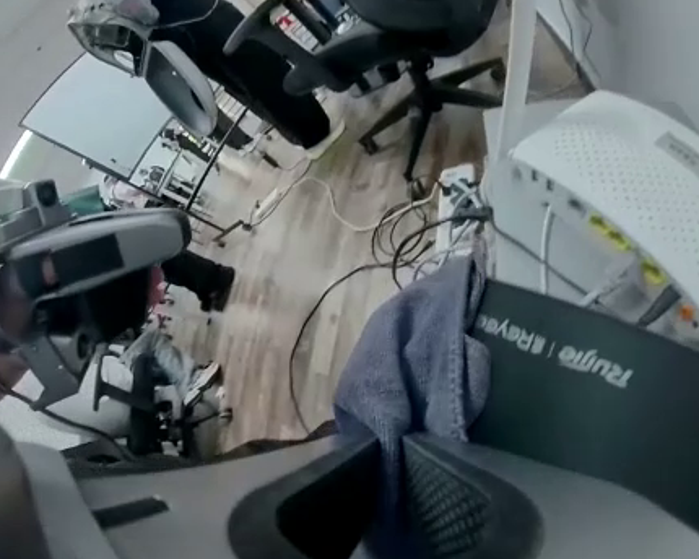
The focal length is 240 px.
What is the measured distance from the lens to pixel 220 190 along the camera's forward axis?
114.02 inches

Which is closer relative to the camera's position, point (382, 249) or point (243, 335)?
point (382, 249)

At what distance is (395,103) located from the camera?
1119mm

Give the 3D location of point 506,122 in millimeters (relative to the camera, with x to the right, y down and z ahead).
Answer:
(103, -114, 137)

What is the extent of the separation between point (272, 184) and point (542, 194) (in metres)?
1.815

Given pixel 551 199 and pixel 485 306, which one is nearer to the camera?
pixel 485 306

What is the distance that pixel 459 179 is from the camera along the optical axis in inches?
18.92

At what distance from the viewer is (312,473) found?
0.204ft

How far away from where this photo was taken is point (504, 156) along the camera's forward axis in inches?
6.17

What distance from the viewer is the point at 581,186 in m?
0.100

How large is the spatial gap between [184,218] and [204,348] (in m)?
1.765

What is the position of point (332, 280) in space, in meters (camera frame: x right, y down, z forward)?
(-0.063, 0.002, 0.901)

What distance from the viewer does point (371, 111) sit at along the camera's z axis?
4.064ft

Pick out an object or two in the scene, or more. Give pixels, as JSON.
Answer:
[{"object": "flat black router", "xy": [647, 405]}, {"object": "cloth", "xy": [413, 359]}]

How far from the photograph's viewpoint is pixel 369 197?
3.048 ft

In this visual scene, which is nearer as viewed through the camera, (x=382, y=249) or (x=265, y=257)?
(x=382, y=249)

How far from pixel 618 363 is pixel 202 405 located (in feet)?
5.204

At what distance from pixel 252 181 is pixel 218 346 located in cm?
139.0
